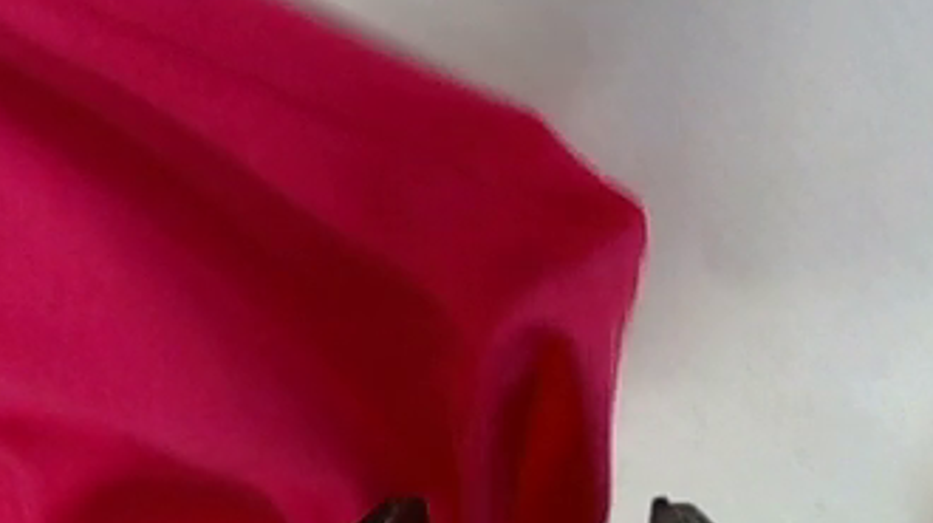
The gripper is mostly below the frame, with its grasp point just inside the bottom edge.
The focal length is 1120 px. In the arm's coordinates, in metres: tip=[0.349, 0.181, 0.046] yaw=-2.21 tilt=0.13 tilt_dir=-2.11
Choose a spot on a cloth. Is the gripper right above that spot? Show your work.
Cloth: pixel (69, 275)
Going straight down, the gripper lands at: (514, 389)
Offset right in the picture ≈ -0.058 m
Offset up in the picture ≈ 0.023 m
Picture right, in the arm's axes = (cos(yaw), sin(yaw)) = (cos(-2.21), sin(-2.21)) = (-0.597, -0.803)
Picture up, in the arm's axes = (-sin(yaw), cos(yaw)) = (0.803, -0.597)
Move = offset right × picture right + offset up × picture up = -0.058 × (-0.597, -0.803) + 0.023 × (0.803, -0.597) = (0.053, 0.033) m
New position = tip + move = (0.349, 0.181) + (0.053, 0.033) = (0.402, 0.214) m
Distance to move = √(0.053² + 0.033²) = 0.062 m
Lined up (within 0.02 m)? 0.062 ≥ 0.02, so no
